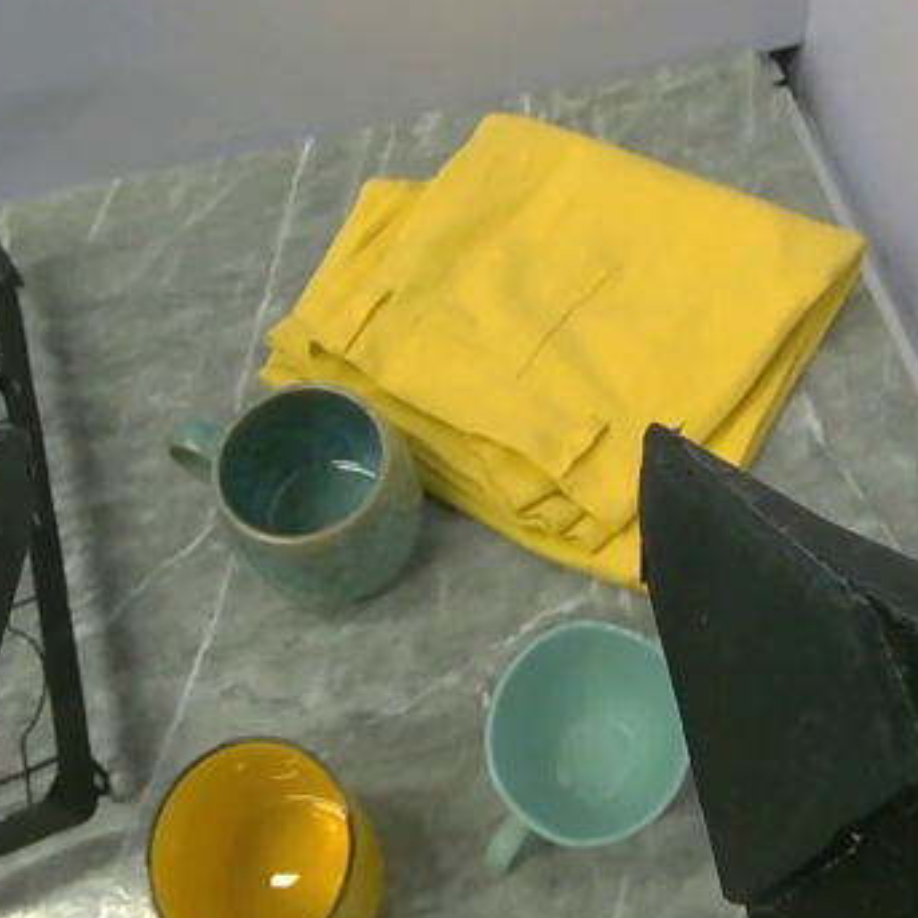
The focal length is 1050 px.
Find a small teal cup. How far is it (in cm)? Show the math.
Position in the image: (587, 734)
Endpoints: (583, 622), (588, 846)
Span in the image = sqrt((588 - 583)**2 + (846 - 622)**2) = 224 px
Real span ~ 9.3 cm
Depth = focal length * real span / span in the image = 1050 * 9.3 / 224 = 43.6 cm
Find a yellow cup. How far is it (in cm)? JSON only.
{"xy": [266, 852], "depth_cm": 49.5}
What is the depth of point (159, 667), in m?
0.569
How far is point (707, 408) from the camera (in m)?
0.563
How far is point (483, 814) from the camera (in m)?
0.495
